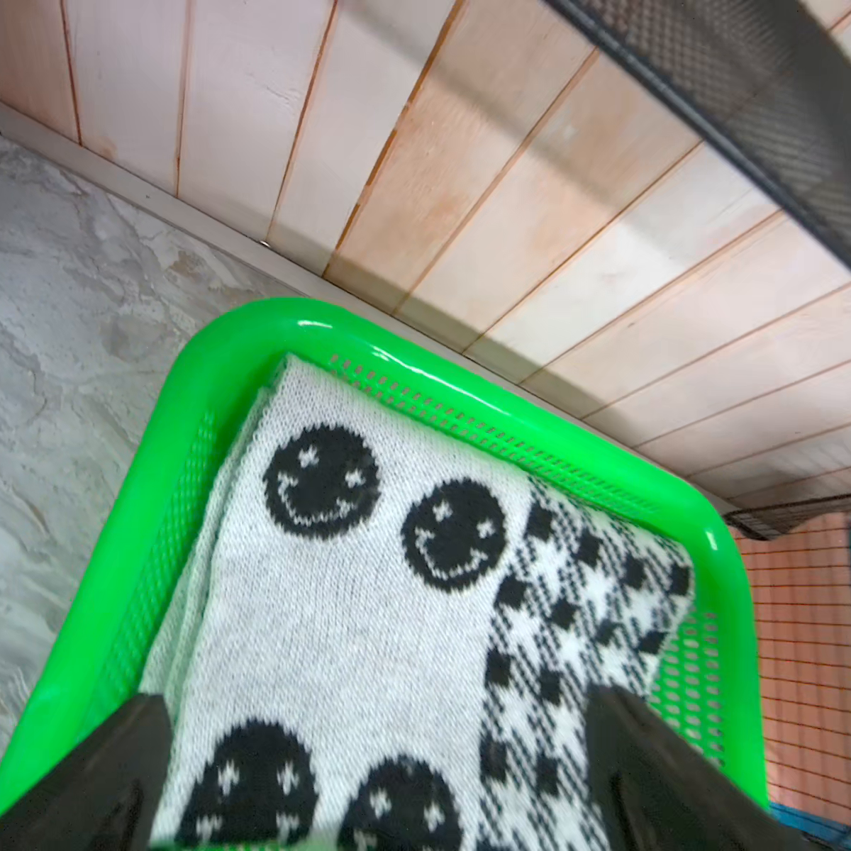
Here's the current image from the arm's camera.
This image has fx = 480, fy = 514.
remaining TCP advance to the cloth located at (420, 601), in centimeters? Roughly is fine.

about 13 cm

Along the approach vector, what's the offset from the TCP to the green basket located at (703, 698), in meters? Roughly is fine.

about 0.13 m

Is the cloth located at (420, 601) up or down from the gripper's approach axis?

down

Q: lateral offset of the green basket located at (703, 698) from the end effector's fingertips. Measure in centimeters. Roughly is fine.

right by 20 cm

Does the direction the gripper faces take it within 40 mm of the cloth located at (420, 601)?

no

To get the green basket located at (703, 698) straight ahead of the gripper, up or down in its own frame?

down

